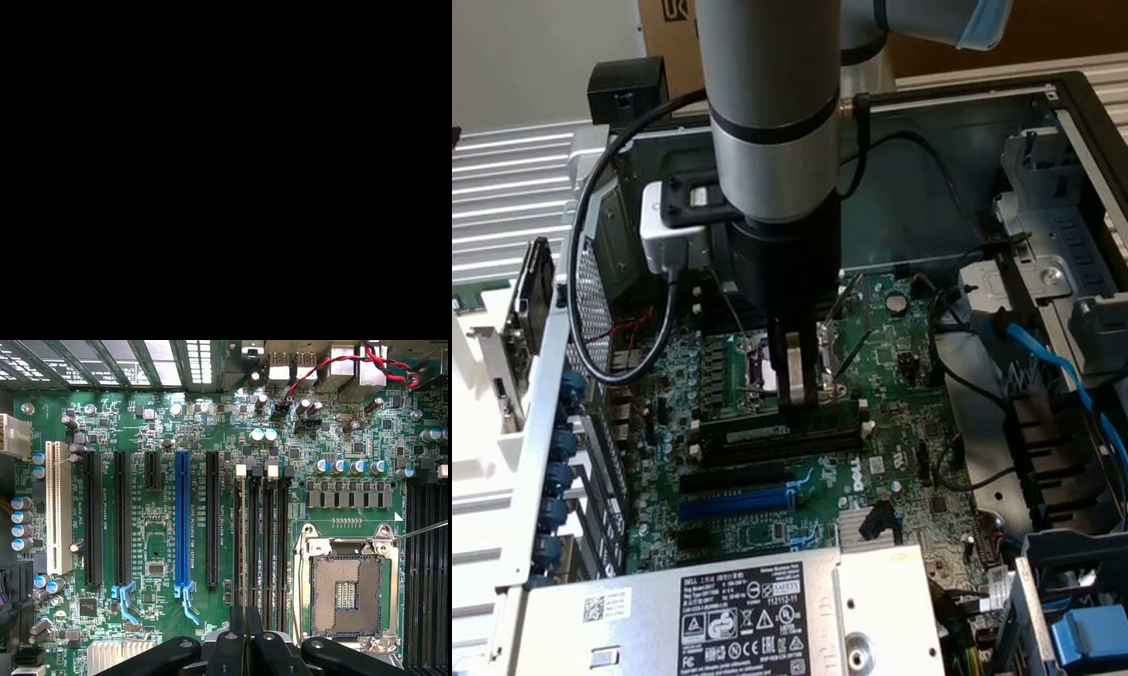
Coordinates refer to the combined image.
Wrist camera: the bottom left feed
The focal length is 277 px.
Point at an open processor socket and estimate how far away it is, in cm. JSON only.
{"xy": [342, 588], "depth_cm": 19.8}
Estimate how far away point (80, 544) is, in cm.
18.7
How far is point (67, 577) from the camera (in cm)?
19.3
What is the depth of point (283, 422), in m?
0.196
